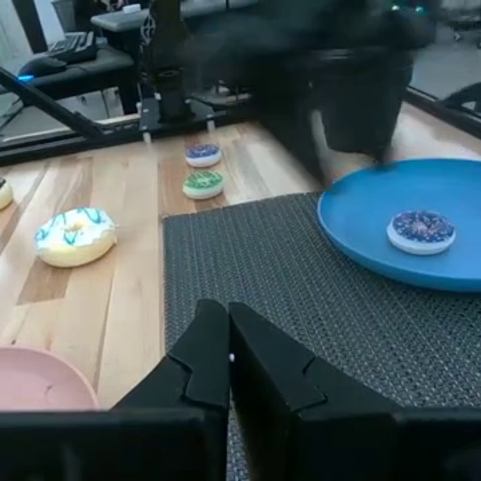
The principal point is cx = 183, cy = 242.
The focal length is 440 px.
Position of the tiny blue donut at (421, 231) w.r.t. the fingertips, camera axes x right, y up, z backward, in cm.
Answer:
(18.5, 3.0, -24.8)
